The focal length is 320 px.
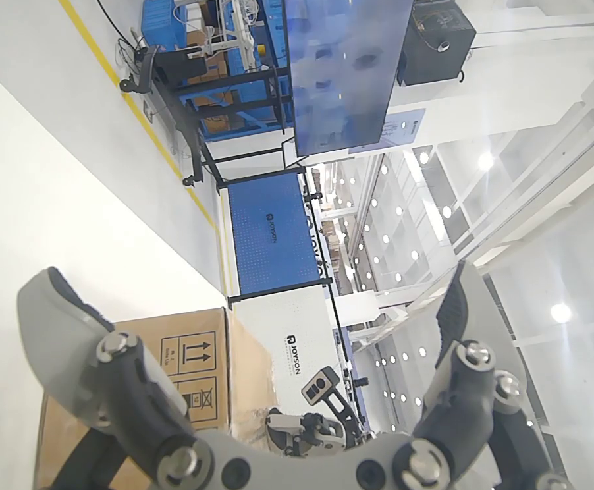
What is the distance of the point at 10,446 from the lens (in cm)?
21.5

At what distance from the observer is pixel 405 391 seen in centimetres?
621.2

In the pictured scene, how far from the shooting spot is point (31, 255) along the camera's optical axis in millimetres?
276

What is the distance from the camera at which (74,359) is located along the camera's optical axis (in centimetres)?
7.6

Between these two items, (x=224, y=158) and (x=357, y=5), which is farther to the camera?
(x=224, y=158)

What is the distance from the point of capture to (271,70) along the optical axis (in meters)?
2.279

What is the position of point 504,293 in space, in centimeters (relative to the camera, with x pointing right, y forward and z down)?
(339.5, 498.3, 79.0)

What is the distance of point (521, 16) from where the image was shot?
317.0cm

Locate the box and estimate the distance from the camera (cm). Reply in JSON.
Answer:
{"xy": [199, 353], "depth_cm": 26.3}

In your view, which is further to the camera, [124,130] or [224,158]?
[224,158]

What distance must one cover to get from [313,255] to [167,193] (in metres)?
1.660

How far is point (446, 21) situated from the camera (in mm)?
2875

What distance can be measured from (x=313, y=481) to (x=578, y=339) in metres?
5.424

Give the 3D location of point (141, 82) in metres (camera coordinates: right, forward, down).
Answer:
(-0.936, 1.907, -0.979)

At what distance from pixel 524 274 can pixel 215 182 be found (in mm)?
4698

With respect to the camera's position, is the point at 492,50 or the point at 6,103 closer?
the point at 6,103

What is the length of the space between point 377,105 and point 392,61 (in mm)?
402

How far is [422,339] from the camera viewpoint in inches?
248.96
